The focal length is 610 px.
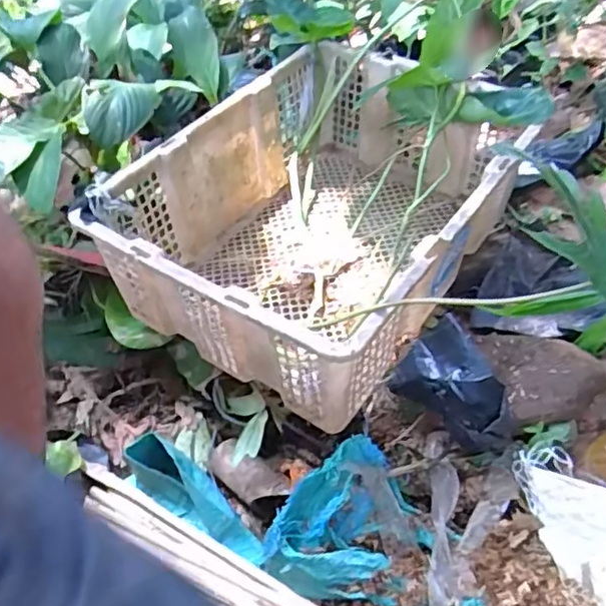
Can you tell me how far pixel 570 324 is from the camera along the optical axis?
0.69 meters

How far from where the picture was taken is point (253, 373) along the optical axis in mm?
658

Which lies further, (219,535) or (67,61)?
(67,61)

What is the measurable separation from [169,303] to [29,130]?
0.33 m

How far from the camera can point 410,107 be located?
838 mm

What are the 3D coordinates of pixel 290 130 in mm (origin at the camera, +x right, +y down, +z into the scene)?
(-18, -260, 915)

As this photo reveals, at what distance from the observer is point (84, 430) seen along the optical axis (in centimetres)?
76.8

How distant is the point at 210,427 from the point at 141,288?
0.19 m

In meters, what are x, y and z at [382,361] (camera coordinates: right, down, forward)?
(0.082, 0.060, 0.644)

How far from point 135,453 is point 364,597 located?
0.939 ft

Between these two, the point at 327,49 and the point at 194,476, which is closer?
the point at 194,476

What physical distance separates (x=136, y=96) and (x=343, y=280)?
14.54 inches

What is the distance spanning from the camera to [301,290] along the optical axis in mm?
747

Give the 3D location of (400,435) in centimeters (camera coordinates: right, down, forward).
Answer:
(10.5, 14.2, 66.8)

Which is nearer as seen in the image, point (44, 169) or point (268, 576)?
point (268, 576)

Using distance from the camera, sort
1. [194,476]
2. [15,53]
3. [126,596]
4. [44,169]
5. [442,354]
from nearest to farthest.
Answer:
1. [126,596]
2. [442,354]
3. [194,476]
4. [44,169]
5. [15,53]

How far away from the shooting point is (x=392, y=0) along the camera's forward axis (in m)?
1.03

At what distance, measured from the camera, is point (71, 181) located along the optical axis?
905 mm

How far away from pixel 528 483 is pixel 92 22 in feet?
2.66

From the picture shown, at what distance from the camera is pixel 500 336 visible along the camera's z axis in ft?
2.22

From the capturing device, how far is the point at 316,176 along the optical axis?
2.942 ft

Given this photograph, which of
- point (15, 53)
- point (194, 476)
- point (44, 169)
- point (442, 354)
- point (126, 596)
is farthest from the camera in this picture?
point (15, 53)

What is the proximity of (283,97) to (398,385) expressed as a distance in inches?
18.57
